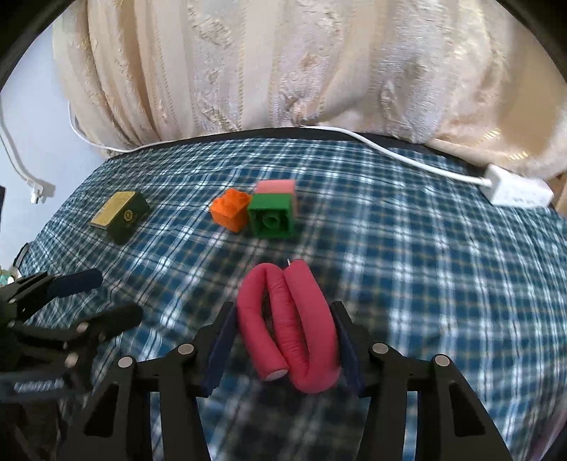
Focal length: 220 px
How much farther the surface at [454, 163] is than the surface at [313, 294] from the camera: 12.4 centimetres.
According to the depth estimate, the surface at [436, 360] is 6.0 centimetres from the camera.
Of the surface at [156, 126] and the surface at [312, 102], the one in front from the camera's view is the surface at [312, 102].
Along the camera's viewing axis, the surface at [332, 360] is 8.6 centimetres out.
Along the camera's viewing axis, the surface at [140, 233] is 21.1 centimetres out.
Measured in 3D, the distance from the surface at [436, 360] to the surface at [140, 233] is 27.6 centimetres.
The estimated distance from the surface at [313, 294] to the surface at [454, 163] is 30.5 centimetres.
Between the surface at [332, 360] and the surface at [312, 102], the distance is 33.7 centimetres.
